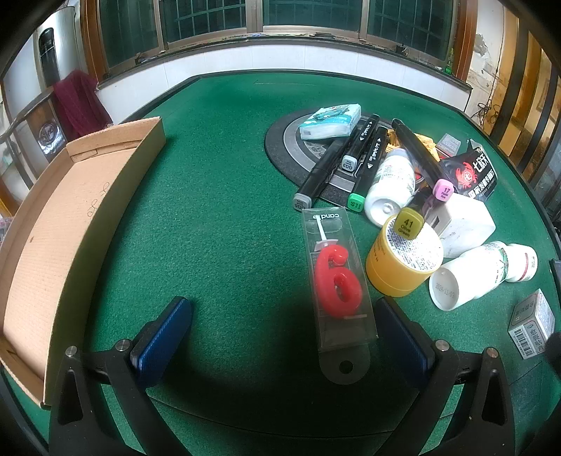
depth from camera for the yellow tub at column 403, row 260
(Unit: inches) 3.7
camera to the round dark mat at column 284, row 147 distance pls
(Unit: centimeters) 20.6
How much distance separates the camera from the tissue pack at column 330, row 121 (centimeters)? 18.8
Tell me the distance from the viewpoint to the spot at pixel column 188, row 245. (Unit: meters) 0.137
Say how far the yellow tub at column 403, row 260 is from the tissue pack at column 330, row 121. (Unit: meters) 0.159
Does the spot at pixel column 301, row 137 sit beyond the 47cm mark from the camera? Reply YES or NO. NO
